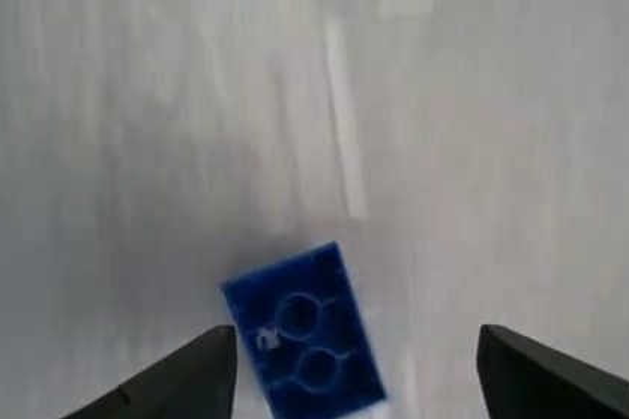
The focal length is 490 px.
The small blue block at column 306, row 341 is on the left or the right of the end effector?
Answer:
I'd say left.
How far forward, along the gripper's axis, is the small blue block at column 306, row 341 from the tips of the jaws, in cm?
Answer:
2.5 cm ahead.
